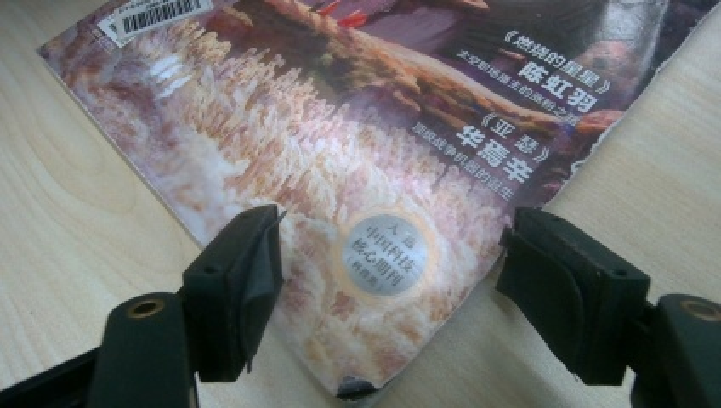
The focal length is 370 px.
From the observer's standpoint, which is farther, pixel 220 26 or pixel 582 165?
pixel 220 26

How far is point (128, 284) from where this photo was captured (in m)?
0.12

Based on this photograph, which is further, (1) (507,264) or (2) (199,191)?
(2) (199,191)

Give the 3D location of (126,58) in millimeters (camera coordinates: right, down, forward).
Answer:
(-92, -57, 144)

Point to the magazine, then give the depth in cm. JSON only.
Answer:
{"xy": [366, 143], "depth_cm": 12.0}

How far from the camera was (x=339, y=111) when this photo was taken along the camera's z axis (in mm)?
126

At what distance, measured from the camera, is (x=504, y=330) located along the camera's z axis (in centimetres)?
10.1

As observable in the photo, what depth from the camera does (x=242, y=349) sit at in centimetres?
6.7

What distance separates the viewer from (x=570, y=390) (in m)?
0.09

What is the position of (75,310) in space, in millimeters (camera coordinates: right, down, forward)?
(-90, 34, 115)

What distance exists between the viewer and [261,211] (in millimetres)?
88

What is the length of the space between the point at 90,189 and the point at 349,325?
0.11m

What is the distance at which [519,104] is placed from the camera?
12.1cm

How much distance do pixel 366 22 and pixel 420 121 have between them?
0.161 feet

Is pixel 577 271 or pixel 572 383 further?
pixel 572 383

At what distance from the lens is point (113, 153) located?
0.446 feet

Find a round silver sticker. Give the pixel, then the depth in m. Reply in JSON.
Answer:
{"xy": [386, 254], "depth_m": 0.106}

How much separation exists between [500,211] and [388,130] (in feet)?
0.14
